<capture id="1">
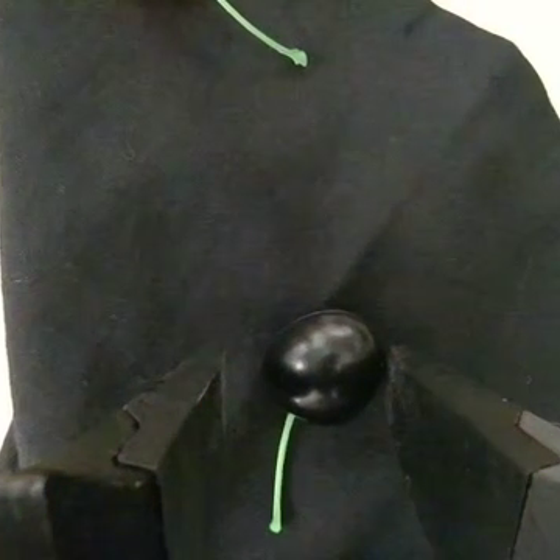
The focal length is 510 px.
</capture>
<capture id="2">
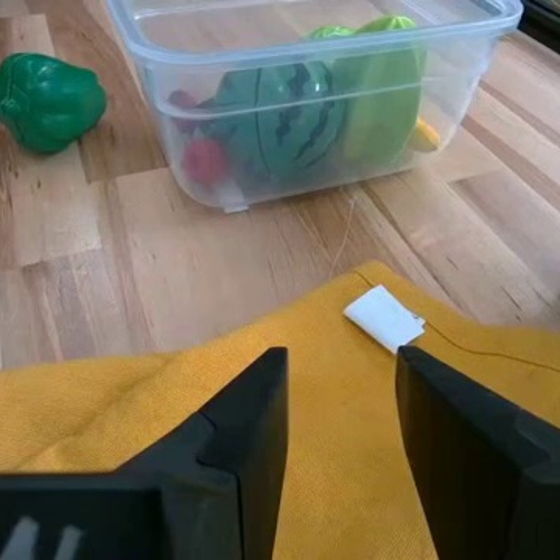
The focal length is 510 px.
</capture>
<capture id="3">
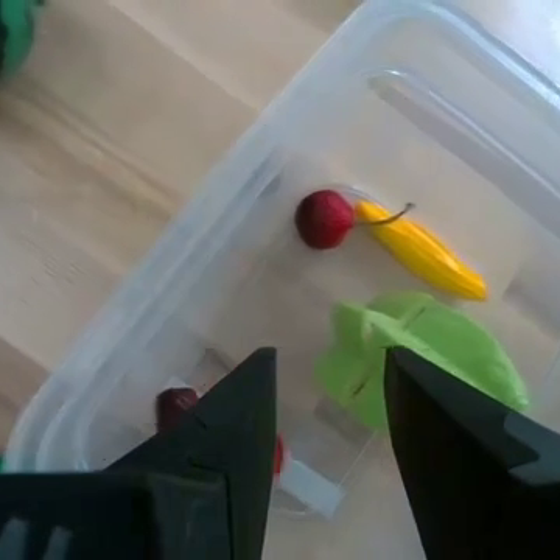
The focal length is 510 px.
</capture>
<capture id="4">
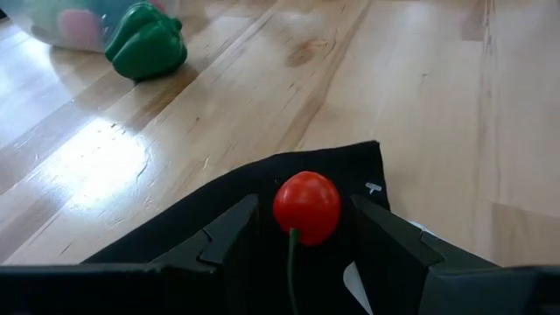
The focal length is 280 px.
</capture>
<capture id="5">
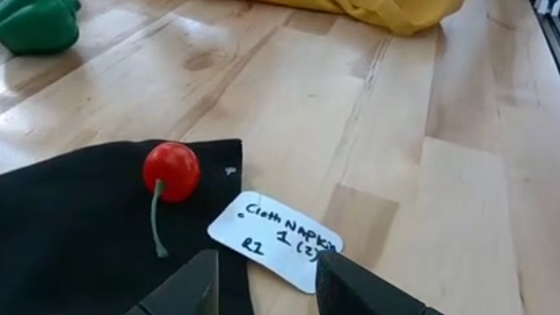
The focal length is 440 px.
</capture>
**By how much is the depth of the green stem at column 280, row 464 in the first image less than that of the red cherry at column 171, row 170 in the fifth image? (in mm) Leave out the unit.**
63

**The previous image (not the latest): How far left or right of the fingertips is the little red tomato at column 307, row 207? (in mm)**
2 left

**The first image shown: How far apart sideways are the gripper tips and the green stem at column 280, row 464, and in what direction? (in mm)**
7 left

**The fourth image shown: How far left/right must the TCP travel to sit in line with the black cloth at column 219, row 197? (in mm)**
36 left

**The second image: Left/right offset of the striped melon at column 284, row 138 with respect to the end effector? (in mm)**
17 left

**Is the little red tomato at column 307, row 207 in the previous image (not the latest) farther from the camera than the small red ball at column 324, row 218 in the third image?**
No.

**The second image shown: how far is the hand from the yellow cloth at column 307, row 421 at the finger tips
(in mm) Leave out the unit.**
66

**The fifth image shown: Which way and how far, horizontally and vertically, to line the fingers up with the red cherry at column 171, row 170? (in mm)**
37 left / 3 up

